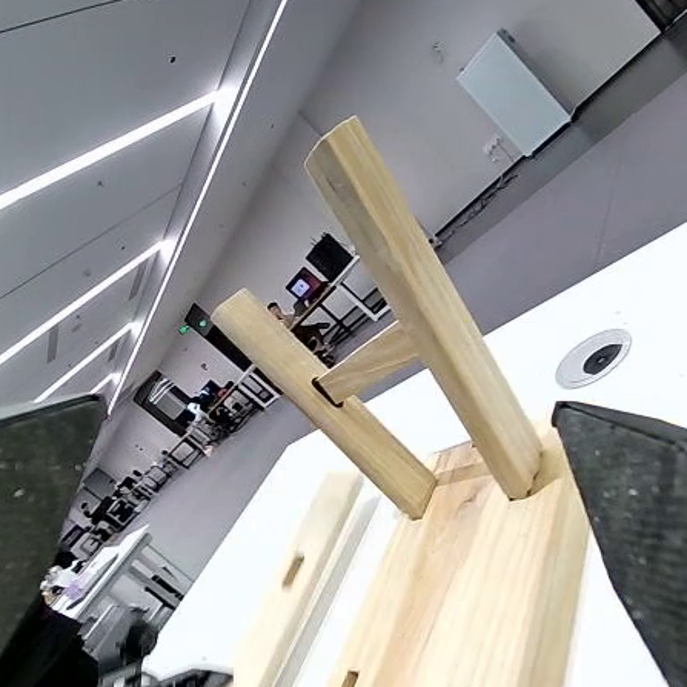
Q: Can you tell whether the thinner wooden bar located at (x=351, y=174) is broader than 0.6 in? Yes or no?
A: yes
Q: what length is the thinner wooden bar located at (x=351, y=174)
No need to be exact.
A: 8 in
Q: From this vantage point, how far off is the thinner wooden bar located at (x=351, y=174)? No need to be exact.
A: 9 in
